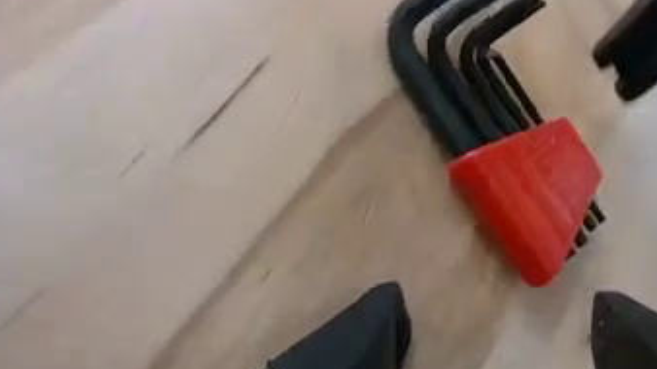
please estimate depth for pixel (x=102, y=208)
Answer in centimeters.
about 9.4 centimeters
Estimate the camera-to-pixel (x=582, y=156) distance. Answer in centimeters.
about 13.2 centimeters
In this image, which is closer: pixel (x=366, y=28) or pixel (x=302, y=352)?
pixel (x=302, y=352)
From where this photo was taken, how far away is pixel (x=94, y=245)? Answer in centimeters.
about 9.2 centimeters
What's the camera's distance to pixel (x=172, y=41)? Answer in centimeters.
about 10.3 centimeters
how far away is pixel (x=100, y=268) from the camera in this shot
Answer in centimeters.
about 9.2 centimeters
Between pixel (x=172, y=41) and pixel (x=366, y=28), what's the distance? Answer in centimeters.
about 3.6 centimeters
